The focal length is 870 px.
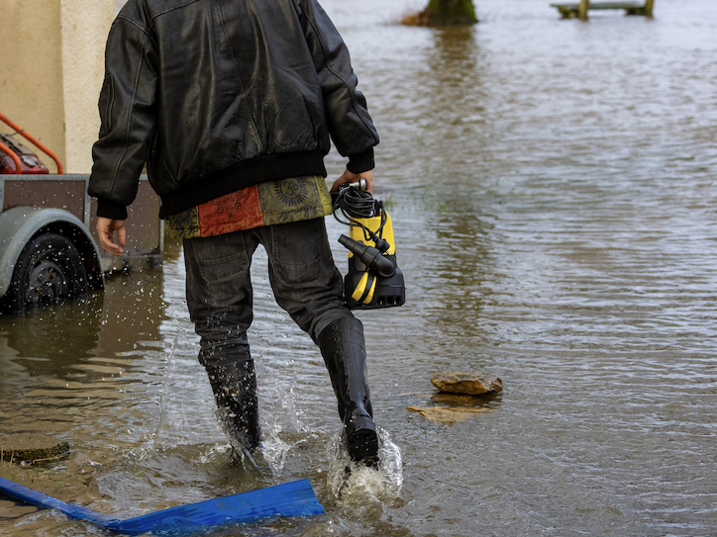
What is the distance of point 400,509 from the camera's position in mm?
2785

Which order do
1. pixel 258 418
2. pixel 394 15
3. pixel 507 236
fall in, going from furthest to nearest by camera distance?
pixel 394 15
pixel 507 236
pixel 258 418

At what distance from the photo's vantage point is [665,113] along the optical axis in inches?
555

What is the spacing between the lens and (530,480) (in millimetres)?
3028

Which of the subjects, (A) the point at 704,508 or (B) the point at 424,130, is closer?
(A) the point at 704,508

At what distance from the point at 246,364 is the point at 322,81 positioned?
1.03 metres

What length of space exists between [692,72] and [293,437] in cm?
1638

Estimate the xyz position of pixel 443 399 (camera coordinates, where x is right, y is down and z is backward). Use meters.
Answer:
(0.38, 0.58, -3.91)

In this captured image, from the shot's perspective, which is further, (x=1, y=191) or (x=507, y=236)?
(x=507, y=236)

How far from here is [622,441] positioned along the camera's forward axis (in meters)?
3.37

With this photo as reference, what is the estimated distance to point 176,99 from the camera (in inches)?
111

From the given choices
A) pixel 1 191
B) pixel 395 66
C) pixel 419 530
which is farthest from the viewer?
pixel 395 66

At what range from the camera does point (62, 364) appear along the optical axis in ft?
14.4

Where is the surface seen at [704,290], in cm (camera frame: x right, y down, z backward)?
(223, 14, -568)

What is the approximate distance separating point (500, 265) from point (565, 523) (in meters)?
3.96

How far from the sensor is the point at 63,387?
405 centimetres

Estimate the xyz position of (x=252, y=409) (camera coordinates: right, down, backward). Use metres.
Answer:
(-0.39, 0.52, -3.18)

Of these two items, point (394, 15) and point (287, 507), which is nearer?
point (287, 507)

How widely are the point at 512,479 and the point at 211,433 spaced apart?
124 cm

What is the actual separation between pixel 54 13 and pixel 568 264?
4605 mm

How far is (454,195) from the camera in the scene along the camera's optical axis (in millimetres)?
9949

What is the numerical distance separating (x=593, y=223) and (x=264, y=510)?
19.8 ft

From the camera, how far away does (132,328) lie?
200 inches
